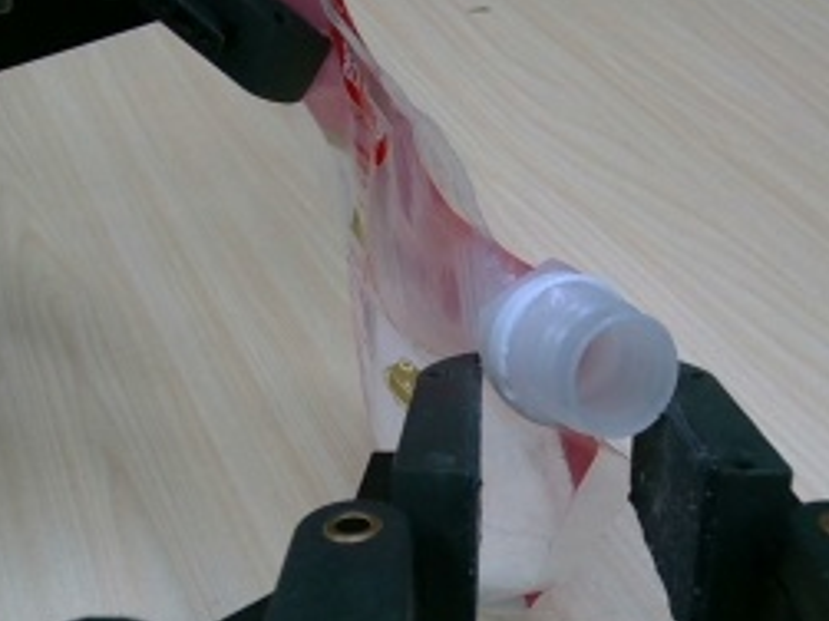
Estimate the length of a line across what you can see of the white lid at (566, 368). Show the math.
Actual size ≈ 1.8 cm
Edge pixels: (529, 419), (620, 297)
Size in the image = √((620 - 529)² + (419 - 297)²) = 152 px
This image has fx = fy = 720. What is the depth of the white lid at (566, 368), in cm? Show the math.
Distance = focal length · actual size / size in the image = 720 · 1.8 / 152 = 8.5 cm
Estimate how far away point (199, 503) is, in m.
0.285
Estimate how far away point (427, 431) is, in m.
0.081
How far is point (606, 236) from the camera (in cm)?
36.6
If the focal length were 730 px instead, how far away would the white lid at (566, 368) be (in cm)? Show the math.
Distance = focal length · actual size / size in the image = 730 · 1.8 / 152 = 8.6 cm
